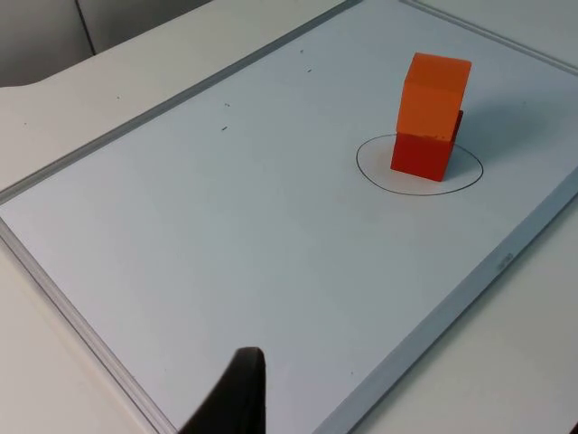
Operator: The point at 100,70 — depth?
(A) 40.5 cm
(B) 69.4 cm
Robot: (B)
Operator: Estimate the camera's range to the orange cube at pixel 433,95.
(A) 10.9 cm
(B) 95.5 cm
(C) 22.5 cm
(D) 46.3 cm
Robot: (D)
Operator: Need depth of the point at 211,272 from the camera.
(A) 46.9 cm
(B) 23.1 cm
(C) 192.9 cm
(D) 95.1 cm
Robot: (A)
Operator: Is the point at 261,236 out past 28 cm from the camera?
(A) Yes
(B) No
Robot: (A)
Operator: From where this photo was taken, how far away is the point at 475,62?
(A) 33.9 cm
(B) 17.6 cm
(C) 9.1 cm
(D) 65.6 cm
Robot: (D)
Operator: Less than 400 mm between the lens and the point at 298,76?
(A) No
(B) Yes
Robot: (A)
